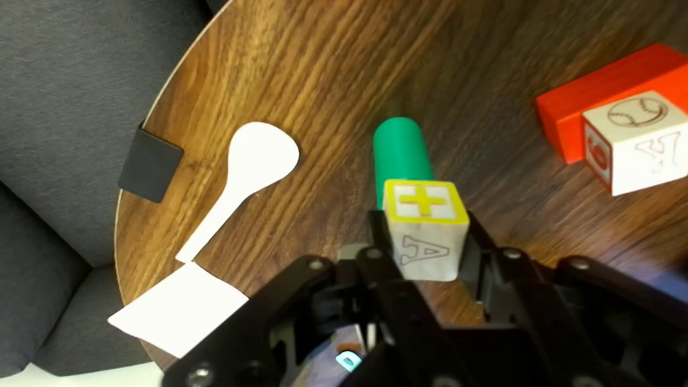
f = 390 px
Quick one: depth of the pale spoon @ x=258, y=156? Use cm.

22.7

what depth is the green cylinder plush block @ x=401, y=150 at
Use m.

0.194

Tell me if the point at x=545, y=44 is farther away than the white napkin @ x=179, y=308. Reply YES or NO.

NO

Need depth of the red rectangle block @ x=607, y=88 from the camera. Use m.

0.186

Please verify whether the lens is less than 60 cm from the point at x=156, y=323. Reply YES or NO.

YES

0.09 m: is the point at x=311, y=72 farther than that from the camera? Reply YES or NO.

YES

